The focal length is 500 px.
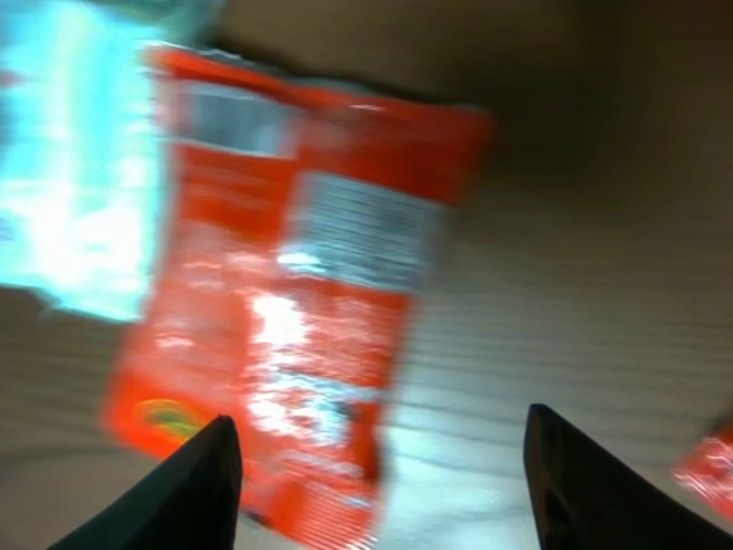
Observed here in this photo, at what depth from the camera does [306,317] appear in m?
0.16

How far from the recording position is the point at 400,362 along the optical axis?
0.605ft

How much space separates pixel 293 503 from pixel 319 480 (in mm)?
16

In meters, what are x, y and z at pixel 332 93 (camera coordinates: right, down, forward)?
(-0.011, -0.059, 0.162)

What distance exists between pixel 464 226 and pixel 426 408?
6.9cm

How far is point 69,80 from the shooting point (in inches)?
6.56

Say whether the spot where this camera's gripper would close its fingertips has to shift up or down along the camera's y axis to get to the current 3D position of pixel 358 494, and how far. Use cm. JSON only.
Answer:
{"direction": "down", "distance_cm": 4.3}

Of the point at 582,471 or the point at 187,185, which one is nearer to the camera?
the point at 582,471

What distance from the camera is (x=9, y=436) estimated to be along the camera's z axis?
0.750ft

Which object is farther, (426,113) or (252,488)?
(252,488)

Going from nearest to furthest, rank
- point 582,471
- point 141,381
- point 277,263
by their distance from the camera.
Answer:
point 582,471 → point 277,263 → point 141,381

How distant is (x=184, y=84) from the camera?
0.17 m

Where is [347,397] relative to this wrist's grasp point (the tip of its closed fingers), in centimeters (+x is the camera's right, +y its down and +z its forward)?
(-0.7, 0.6, 6.7)

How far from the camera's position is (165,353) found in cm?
17.1

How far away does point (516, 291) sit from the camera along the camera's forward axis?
0.567 feet

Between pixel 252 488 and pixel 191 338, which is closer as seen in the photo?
pixel 191 338

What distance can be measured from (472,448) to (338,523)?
0.06m

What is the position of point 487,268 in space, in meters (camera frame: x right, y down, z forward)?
(0.043, -0.002, 0.174)

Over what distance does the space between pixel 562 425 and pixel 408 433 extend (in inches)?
4.38

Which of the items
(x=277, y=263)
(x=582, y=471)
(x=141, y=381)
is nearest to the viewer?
(x=582, y=471)

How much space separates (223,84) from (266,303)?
74mm

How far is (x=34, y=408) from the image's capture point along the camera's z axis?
224 millimetres

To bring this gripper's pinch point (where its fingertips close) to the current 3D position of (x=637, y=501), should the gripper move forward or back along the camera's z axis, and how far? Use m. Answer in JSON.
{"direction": "back", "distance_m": 0.034}

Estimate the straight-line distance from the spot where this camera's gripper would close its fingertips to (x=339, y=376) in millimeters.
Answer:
66

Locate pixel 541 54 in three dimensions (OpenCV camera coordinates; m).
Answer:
(0.058, -0.073, 0.162)

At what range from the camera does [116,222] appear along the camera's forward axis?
18.1 cm

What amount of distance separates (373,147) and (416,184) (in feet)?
0.06
